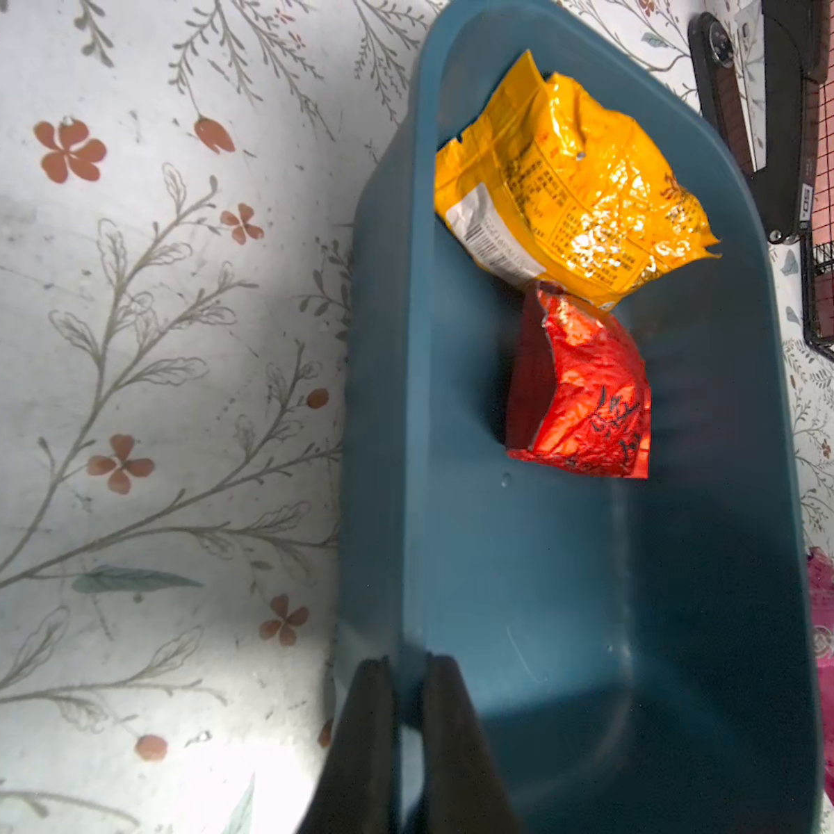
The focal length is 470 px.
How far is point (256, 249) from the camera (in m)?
0.145
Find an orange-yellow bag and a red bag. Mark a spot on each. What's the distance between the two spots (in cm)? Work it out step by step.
Orange-yellow bag: pixel (572, 188), depth ≈ 15.4 cm
Red bag: pixel (585, 404), depth ≈ 16.1 cm
Offset across the image ≈ 6.6 cm
Depth offset = 16.1 - 15.4 = 0.7 cm
Distance = √(offset across the image² + depth offset²) = √(6.6² + 0.7²) = 6.6 cm
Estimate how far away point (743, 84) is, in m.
0.311
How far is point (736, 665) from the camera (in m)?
0.166
